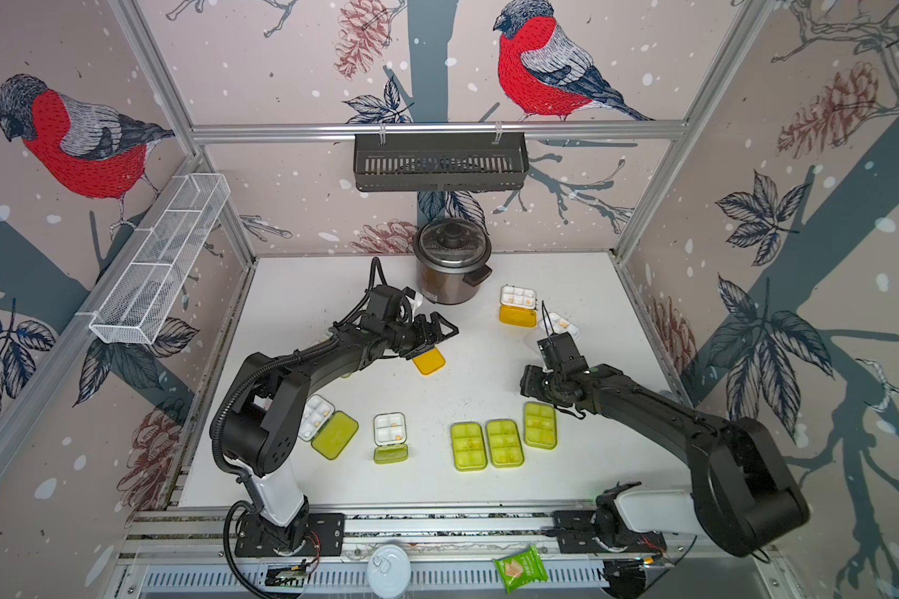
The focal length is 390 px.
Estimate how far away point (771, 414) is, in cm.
71.4
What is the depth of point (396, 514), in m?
0.782
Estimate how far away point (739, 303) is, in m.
0.774
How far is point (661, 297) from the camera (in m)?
1.063
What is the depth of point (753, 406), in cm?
75.6
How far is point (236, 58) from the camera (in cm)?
84.3
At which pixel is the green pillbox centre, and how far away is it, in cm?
(468, 444), 85.5 cm
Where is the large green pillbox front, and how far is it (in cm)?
(505, 440), 85.8 cm
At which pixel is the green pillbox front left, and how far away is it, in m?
(330, 430), 0.884 m
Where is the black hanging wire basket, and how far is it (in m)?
(499, 161), 0.958 m
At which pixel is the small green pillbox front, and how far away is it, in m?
(390, 430), 0.876 m
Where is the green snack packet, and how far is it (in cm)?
(517, 571), 69.5 cm
